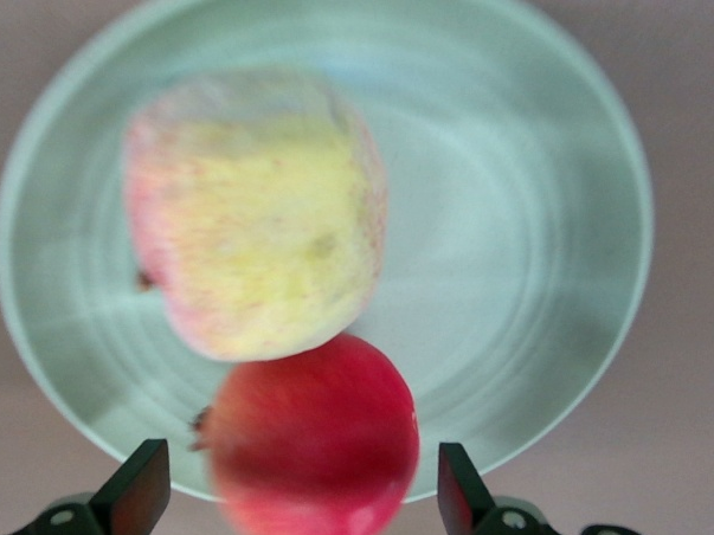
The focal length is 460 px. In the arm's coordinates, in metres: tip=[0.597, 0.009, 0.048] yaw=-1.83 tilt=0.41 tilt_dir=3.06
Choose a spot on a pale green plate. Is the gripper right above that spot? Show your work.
Pale green plate: at (502, 310)
Where the gripper would land: (307, 452)
Error right in the image ≈ 0.086 m
Error up in the image ≈ 0.025 m
Image right, in the arm's axes = (cos(yaw), sin(yaw)) = (cos(-1.83), sin(-1.83)) = (-0.256, -0.967)
Image up, in the arm's axes = (-sin(yaw), cos(yaw)) = (0.967, -0.256)
Move = error right × image right + error up × image up = 0.086 × (-0.256, -0.967) + 0.025 × (0.967, -0.256) = (0.002, -0.090) m
Goal = tip + move = (0.597, 0.009) + (0.002, -0.090) = (0.599, -0.081) m
Distance to move = √(0.002² + (-0.090)²) = 0.090 m
Lined up (within 0.02 m)? 0.090 ≥ 0.02, so no
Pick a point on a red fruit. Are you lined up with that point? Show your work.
Red fruit: at (309, 434)
Where the gripper would land: (307, 452)
Error right in the image ≈ 0.001 m
Error up in the image ≈ 0.026 m
Image right, in the arm's axes = (cos(yaw), sin(yaw)) = (cos(-1.83), sin(-1.83)) = (-0.256, -0.967)
Image up, in the arm's axes = (-sin(yaw), cos(yaw)) = (0.967, -0.256)
Move = error right × image right + error up × image up = 0.001 × (-0.256, -0.967) + 0.026 × (0.967, -0.256) = (0.025, -0.008) m
Goal = tip + move = (0.597, 0.009) + (0.025, -0.008) = (0.622, 0.001) m
Distance to move = √(0.025² + (-0.008)²) = 0.026 m
Lined up (within 0.02 m)? 0.026 ≥ 0.02, so no
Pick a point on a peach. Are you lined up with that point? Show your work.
Peach: at (257, 188)
Where the gripper would land: (307, 452)
Error right in the image ≈ -0.008 m
Error up in the image ≈ 0.102 m
Image right, in the arm's axes = (cos(yaw), sin(yaw)) = (cos(-1.83), sin(-1.83)) = (-0.256, -0.967)
Image up, in the arm's axes = (-sin(yaw), cos(yaw)) = (0.967, -0.256)
Move = error right × image right + error up × image up = -0.008 × (-0.256, -0.967) + 0.102 × (0.967, -0.256) = (0.101, -0.018) m
Goal = tip + move = (0.597, 0.009) + (0.101, -0.018) = (0.698, -0.009) m
Distance to move = √(0.101² + (-0.018)²) = 0.103 m
Lined up (within 0.02 m)? 0.103 ≥ 0.02, so no
